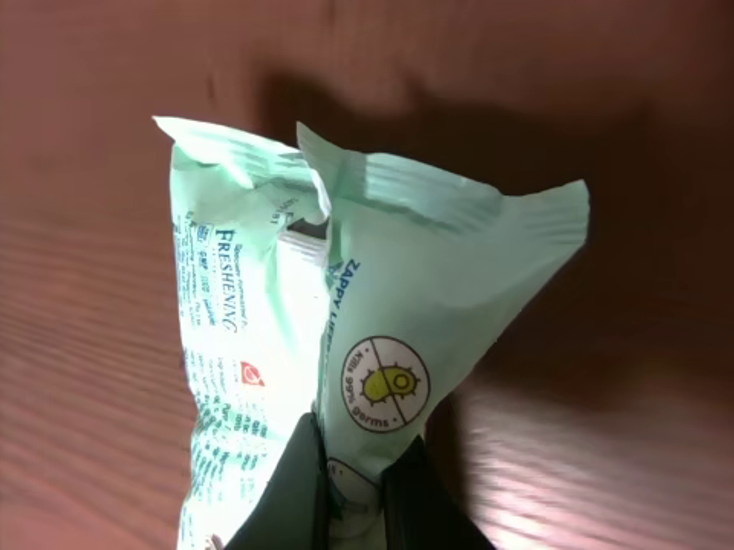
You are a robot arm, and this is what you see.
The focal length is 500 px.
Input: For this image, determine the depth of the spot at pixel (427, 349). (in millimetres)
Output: Roughly 75 mm.
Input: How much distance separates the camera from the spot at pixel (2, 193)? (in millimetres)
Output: 160 mm or so.
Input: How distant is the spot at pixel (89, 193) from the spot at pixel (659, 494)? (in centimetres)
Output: The distance is about 16 cm.
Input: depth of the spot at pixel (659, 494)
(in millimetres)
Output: Roughly 101 mm.
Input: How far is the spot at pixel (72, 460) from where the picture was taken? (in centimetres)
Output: Approximately 16 cm.
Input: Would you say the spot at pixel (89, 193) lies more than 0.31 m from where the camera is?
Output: No.
